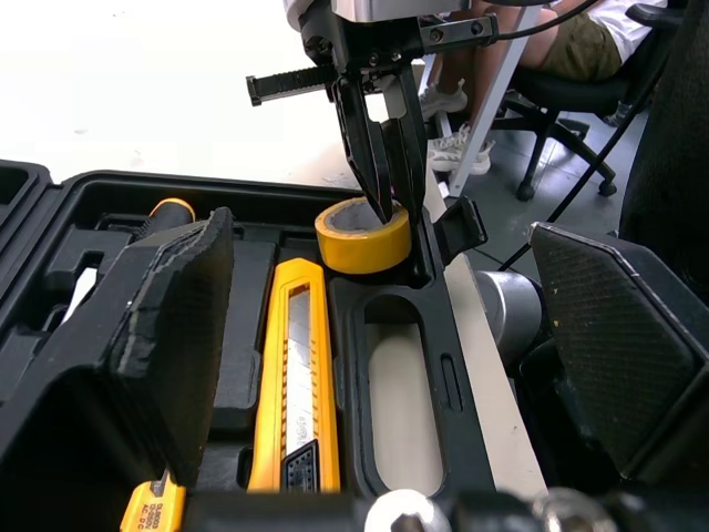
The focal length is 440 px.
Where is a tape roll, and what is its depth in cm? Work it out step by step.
Pixel: (355, 243)
Edges: (319, 245), (408, 227)
Span in the image = sqrt((408 - 319)^2 + (245 - 227)^2) = 91 px
True span ≈ 4.5 cm
Distance from the camera = focal length * true span / span in the image = 440 * 4.5 / 91 = 21.8 cm
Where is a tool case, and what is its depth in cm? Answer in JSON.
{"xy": [449, 367], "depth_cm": 17.8}
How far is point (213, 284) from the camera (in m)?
0.08
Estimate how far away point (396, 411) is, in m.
0.19
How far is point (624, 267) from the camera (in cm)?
6.9
